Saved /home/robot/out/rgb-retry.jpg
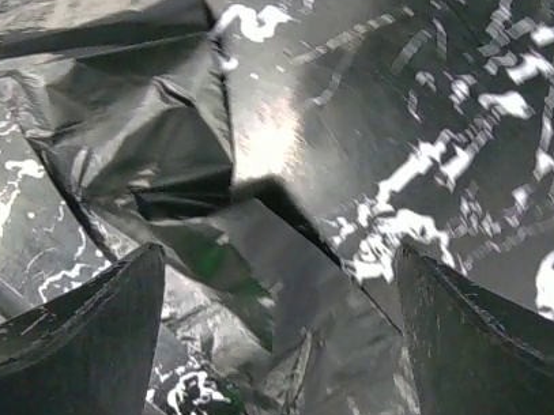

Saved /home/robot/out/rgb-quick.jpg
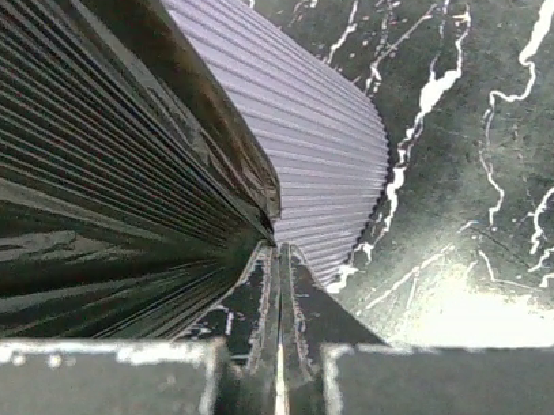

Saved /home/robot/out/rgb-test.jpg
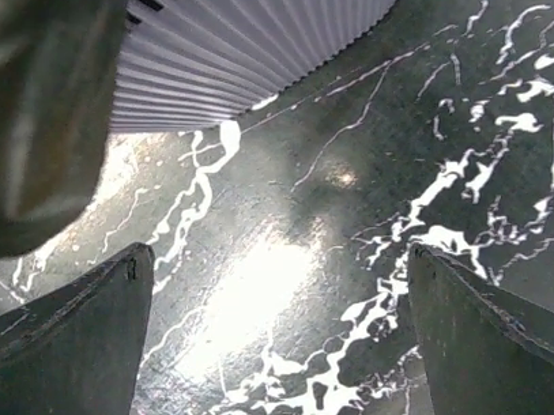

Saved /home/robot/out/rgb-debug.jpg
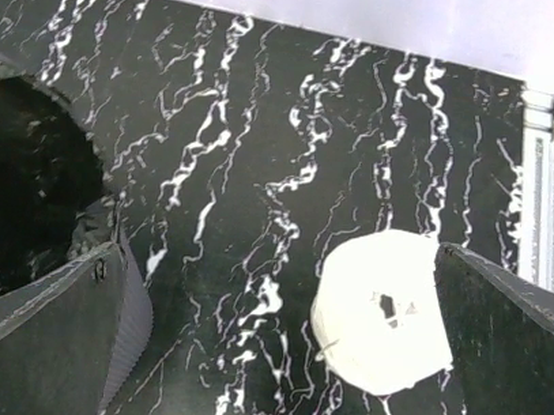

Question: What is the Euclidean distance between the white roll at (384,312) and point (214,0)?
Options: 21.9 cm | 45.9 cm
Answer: 45.9 cm

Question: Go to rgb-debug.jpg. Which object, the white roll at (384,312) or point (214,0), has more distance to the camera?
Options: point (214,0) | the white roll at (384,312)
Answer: point (214,0)

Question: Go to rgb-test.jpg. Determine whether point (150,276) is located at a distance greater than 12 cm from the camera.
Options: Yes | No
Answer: Yes

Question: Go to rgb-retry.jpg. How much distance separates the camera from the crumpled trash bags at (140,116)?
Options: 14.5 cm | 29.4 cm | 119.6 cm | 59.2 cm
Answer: 29.4 cm

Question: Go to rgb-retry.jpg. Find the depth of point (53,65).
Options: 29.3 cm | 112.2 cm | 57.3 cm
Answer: 29.3 cm

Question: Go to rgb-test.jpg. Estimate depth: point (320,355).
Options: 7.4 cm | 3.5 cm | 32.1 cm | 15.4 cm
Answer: 32.1 cm

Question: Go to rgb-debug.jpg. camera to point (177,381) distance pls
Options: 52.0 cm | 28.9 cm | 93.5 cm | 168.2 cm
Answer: 52.0 cm

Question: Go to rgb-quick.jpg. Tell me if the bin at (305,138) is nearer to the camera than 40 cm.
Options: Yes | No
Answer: Yes

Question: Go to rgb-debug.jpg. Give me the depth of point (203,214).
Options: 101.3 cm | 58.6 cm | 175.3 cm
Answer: 58.6 cm

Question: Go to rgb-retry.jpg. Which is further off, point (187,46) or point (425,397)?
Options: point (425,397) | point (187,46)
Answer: point (187,46)

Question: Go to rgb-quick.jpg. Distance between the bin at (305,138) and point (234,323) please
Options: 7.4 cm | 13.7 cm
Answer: 13.7 cm

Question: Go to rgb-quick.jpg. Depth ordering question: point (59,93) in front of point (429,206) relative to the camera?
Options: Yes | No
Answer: Yes

